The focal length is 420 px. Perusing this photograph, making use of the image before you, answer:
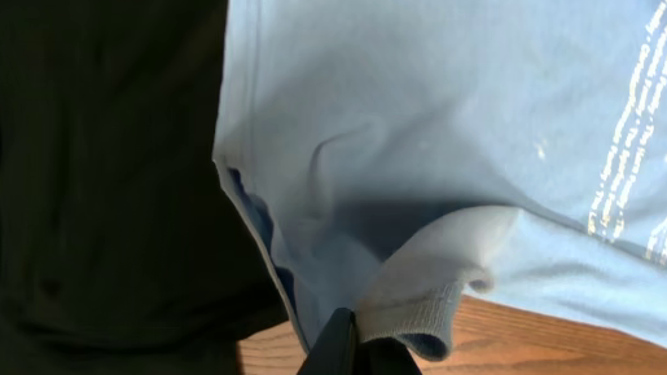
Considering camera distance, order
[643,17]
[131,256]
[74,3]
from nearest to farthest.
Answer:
[643,17] < [74,3] < [131,256]

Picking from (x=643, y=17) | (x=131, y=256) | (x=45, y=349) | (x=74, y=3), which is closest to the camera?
(x=643, y=17)

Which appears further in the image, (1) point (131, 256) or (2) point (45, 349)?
(2) point (45, 349)

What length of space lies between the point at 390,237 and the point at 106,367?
220 mm

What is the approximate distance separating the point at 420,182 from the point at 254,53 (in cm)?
12.0

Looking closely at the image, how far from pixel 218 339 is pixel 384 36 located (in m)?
0.23

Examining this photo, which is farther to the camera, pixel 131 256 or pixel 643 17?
pixel 131 256

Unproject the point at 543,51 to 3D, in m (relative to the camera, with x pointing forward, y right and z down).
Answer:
(0.230, 0.120, -0.078)

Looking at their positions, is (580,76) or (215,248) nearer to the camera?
(580,76)

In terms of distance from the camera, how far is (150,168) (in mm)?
266

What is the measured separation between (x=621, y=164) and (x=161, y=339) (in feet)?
1.05

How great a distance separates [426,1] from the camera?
0.23 metres

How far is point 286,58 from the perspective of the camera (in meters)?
0.24

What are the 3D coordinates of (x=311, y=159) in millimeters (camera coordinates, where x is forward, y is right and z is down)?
(247, -12, -16)

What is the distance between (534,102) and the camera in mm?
236

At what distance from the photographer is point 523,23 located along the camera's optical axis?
22.7 centimetres

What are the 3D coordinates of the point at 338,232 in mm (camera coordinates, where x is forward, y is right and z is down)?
(256, 4, 27)

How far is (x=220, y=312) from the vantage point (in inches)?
11.42

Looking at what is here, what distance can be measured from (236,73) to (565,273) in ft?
0.76

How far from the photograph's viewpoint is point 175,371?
0.990 feet

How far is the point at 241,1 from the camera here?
225mm

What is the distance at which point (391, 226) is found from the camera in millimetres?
254

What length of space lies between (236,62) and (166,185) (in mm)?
90
